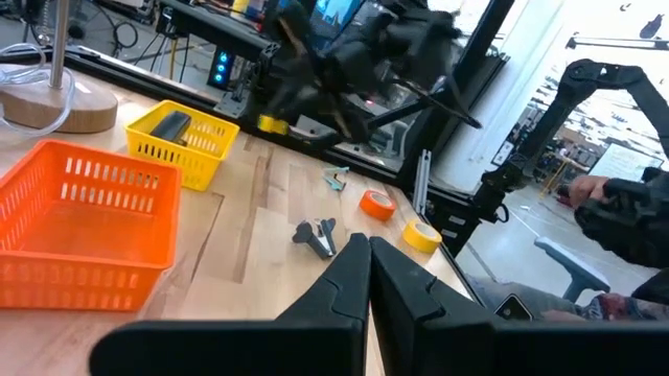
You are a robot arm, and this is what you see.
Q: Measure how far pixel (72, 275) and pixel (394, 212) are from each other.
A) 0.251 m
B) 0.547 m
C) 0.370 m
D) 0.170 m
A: B
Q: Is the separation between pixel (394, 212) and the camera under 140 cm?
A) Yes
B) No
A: A
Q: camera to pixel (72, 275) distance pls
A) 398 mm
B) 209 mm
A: B
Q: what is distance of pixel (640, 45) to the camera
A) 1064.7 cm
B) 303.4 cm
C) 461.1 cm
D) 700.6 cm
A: B
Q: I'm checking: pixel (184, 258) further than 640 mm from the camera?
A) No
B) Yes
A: A
